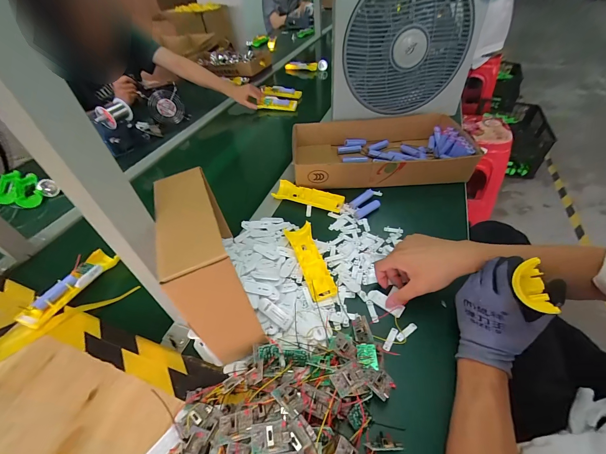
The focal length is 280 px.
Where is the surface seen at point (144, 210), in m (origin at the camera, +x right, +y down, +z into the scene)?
(-0.174, -0.018, 0.304)

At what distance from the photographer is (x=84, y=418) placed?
0.347m

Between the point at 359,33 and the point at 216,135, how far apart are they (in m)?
0.790

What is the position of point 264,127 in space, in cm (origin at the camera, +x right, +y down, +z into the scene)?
(-15.6, -40.2, 112.5)

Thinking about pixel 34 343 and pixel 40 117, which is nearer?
pixel 40 117

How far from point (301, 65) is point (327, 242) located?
39.31 inches

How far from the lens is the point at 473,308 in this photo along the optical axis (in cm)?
34.3

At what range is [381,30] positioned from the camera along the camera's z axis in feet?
1.966

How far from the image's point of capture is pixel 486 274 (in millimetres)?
344

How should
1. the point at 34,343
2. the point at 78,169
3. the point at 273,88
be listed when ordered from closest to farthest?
the point at 78,169 < the point at 34,343 < the point at 273,88

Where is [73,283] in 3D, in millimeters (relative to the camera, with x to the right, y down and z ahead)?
(-392, 96, 473)

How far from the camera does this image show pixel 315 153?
0.806 metres

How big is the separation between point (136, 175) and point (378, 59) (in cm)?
71.4

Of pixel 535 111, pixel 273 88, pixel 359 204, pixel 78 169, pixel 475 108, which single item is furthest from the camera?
pixel 475 108

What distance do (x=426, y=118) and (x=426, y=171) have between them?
0.641ft

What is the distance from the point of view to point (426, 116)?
0.713 m

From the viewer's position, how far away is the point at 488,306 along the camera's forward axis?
32.5 cm

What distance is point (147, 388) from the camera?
36.5cm

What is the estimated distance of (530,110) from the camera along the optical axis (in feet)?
5.423

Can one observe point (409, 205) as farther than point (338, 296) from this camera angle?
Yes

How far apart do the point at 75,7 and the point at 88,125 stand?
999 millimetres

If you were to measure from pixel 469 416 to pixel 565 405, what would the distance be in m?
0.197
